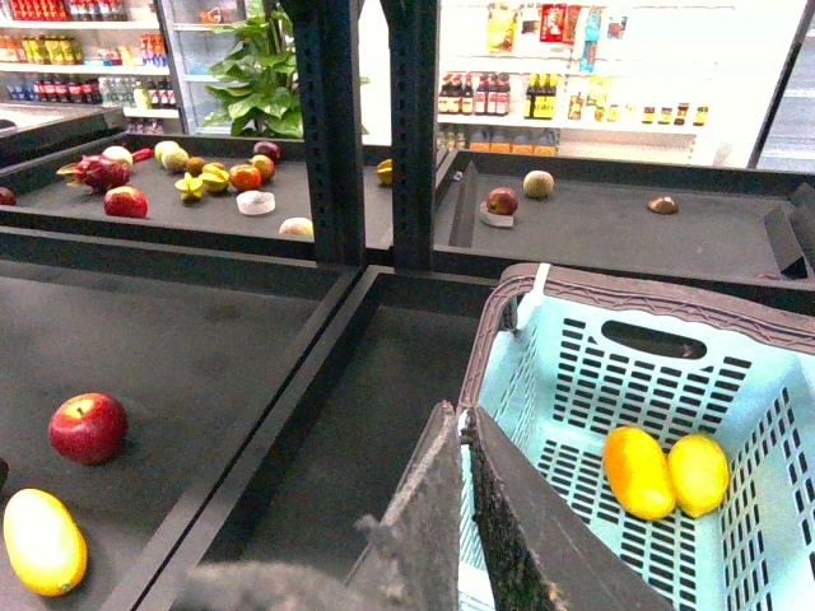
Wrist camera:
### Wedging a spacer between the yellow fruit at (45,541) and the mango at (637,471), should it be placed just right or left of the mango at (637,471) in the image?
left

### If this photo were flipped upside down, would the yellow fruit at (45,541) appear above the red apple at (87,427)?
yes

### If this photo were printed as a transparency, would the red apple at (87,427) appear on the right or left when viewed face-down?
right

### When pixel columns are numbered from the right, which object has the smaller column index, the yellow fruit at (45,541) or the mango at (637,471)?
the mango

